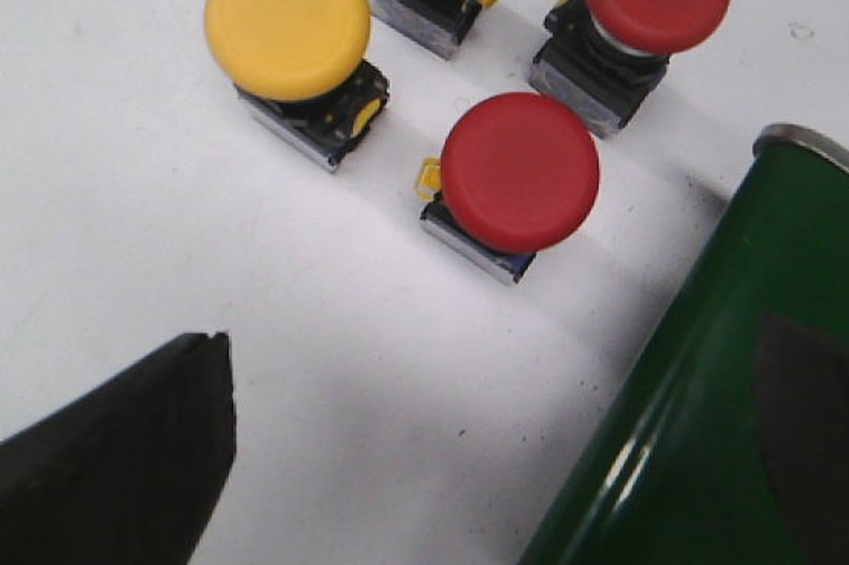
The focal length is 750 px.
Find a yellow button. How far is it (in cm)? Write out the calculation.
Position in the image: (287, 17)
Endpoints: (206, 22), (369, 22)
Span in the image = 369 - 206 = 163 px
Real span: about 3.7 cm
Distance = focal length * real span / span in the image = 750 * 3.7 / 163 = 17.0 cm
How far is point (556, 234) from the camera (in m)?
0.175
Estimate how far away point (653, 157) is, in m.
0.259
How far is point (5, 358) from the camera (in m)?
0.224
